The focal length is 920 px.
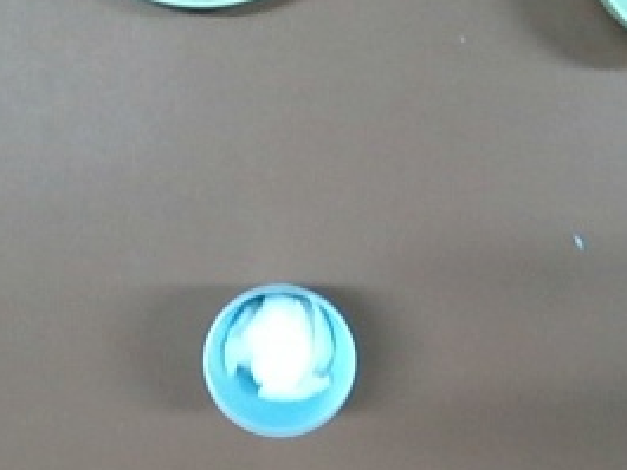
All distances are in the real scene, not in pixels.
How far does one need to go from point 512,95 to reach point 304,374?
7.80 inches

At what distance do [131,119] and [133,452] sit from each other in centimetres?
19.8

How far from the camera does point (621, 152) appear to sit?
1.770 ft

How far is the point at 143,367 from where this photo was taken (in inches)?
21.41

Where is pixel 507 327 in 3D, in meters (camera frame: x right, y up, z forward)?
(0.115, -0.056, 0.546)

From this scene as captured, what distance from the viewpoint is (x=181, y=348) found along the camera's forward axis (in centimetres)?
54.4

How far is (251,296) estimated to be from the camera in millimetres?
484

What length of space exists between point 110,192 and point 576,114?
0.272 m

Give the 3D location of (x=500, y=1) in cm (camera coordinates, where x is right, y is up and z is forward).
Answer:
(10.4, 12.9, 53.2)

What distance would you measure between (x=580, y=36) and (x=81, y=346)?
33.9cm

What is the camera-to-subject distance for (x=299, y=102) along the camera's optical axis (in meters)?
0.535

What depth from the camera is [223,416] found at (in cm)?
54.8

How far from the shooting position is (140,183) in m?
0.536

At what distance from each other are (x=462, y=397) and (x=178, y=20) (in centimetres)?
27.5

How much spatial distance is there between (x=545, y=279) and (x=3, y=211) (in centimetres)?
32.0

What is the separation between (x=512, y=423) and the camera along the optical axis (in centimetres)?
55.0

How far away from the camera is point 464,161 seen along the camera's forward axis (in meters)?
0.538

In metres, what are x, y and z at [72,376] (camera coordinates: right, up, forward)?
(-0.145, -0.086, 0.543)
